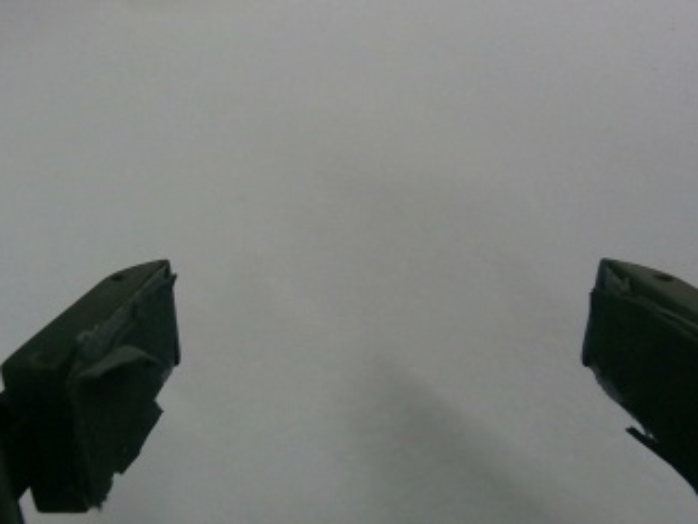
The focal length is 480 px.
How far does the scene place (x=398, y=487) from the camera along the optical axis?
0.434ft

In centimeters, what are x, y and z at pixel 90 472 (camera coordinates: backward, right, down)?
(-6.3, -3.5, 2.9)

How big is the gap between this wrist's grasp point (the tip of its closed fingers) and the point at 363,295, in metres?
0.052

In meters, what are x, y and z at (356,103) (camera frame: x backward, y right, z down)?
(-0.217, 0.003, -0.072)

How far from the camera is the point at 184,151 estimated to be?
200 mm

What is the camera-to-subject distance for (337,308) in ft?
0.528

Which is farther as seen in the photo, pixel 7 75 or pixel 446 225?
pixel 7 75

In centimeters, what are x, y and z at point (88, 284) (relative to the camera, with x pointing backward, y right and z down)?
(-16.5, -9.2, 0.8)

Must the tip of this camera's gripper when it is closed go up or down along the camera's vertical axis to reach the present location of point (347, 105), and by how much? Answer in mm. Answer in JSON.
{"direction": "up", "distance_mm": 77}

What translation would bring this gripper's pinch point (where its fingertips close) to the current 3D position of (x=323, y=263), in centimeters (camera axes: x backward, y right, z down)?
(-5.8, -1.5, -0.6)

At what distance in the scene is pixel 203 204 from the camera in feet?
0.605

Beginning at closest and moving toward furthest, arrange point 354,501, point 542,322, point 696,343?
point 696,343, point 354,501, point 542,322

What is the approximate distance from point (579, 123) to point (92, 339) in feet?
0.701

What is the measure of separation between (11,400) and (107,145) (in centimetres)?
16.9

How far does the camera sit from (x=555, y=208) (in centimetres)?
18.6

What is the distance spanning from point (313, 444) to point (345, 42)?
0.197 meters

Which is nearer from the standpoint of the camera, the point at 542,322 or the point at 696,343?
the point at 696,343

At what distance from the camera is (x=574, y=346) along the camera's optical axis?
6.13 inches

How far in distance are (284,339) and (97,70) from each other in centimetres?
17.6

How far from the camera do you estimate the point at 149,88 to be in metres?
0.223

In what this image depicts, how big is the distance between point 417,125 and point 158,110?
0.118 m

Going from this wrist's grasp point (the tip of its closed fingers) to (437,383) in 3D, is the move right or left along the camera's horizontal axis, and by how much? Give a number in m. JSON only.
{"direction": "right", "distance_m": 0.022}

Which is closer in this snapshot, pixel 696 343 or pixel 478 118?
pixel 696 343

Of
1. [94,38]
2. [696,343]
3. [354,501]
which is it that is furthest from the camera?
[94,38]

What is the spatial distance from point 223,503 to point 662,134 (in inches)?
8.85

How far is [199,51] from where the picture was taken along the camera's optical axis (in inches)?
9.44

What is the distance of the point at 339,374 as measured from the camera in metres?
0.149
